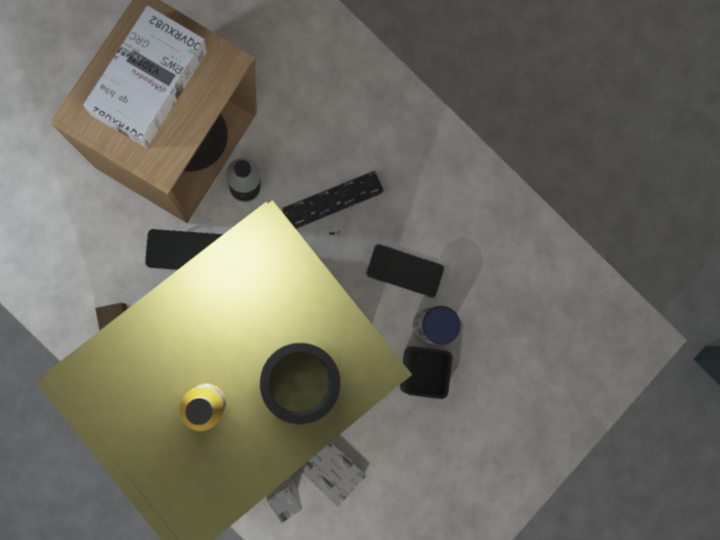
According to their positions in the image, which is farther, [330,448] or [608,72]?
[608,72]

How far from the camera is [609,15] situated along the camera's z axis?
2.546 meters

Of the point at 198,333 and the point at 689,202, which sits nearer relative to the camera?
the point at 198,333

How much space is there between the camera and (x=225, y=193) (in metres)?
1.609

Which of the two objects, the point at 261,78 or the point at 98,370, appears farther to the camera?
the point at 261,78

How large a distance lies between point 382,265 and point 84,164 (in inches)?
24.51

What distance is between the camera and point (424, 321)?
4.999ft

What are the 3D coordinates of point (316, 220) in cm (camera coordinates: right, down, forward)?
(-8.8, -10.0, 162.5)

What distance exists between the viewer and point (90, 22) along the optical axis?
1.606 metres

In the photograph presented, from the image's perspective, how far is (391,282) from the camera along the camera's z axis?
1624 millimetres

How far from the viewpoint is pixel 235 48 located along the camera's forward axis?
1303mm

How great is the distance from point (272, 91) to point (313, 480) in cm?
77.7

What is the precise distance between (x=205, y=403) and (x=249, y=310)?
0.158 meters

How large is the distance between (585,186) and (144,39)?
162.8 centimetres

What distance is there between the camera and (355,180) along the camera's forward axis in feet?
5.243

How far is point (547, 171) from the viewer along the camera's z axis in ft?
8.131

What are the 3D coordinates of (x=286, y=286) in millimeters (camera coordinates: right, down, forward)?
(-94, 21, 1028)
